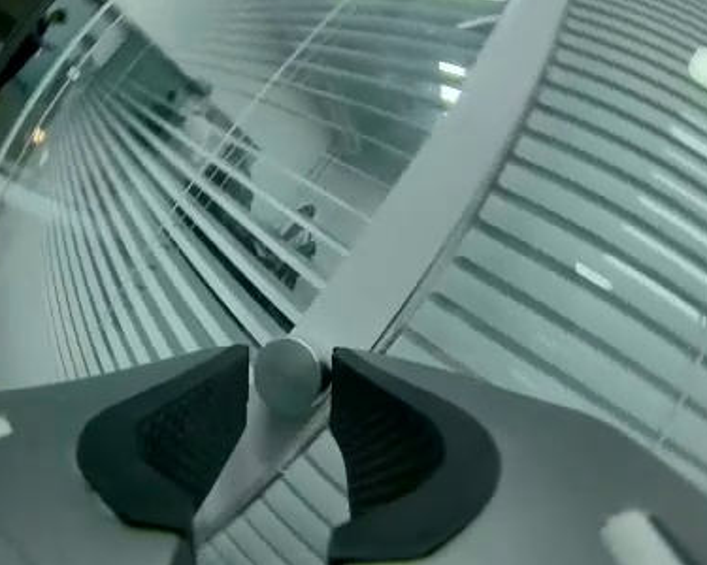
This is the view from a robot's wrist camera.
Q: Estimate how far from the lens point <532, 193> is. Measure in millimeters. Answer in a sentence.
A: It's about 142mm away.
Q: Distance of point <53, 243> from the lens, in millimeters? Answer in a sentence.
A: It's about 284mm away.
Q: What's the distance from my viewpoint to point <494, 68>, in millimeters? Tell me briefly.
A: Approximately 119mm.
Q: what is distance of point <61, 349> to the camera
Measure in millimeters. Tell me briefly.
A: About 229mm from the camera.
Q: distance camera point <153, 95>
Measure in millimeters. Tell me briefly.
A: 284mm or so.
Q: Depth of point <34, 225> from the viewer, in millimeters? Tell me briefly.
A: 323mm or so.
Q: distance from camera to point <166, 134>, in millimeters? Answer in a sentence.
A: Point <166, 134> sits about 252mm away.
